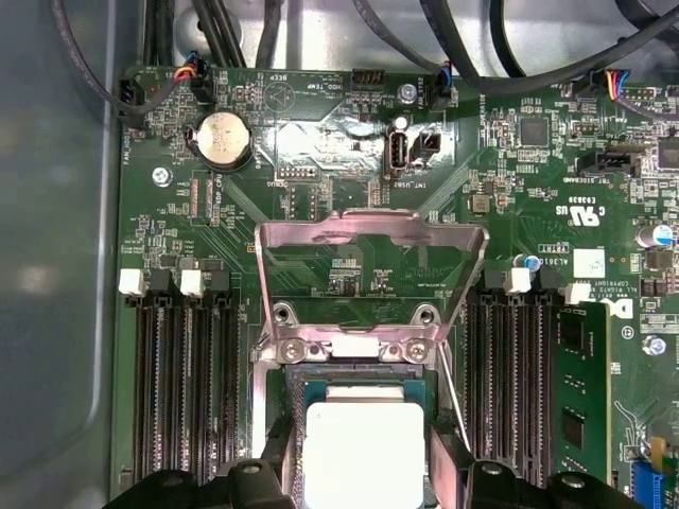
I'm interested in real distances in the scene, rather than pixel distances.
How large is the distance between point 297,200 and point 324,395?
0.241 feet

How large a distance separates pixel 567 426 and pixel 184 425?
0.14m

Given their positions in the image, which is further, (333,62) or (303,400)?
(333,62)

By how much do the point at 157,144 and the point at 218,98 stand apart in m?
0.03

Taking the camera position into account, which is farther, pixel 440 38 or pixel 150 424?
pixel 150 424

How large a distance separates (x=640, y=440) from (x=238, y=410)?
159 mm

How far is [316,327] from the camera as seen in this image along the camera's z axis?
0.16 meters

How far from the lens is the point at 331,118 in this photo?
0.17 m

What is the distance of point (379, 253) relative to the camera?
6.48 inches

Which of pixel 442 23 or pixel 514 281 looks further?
pixel 514 281

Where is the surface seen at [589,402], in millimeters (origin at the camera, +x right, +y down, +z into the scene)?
(84, 48, 140)

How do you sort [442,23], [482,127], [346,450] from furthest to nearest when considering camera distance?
[482,127] > [346,450] > [442,23]

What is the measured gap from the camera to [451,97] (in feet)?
0.55

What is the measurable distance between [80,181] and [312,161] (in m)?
0.08

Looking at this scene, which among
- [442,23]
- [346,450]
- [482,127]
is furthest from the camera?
[482,127]

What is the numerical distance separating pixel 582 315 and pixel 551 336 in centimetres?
1.8

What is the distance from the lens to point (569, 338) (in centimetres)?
15.1

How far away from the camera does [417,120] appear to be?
0.17 m

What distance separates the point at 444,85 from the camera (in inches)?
5.96

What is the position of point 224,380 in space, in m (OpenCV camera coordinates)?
(-0.043, 0.045, 0.158)

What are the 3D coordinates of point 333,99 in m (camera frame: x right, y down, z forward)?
(-0.002, -0.064, 0.166)

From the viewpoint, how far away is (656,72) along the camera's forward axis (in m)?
0.18

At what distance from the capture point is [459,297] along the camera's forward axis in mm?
165
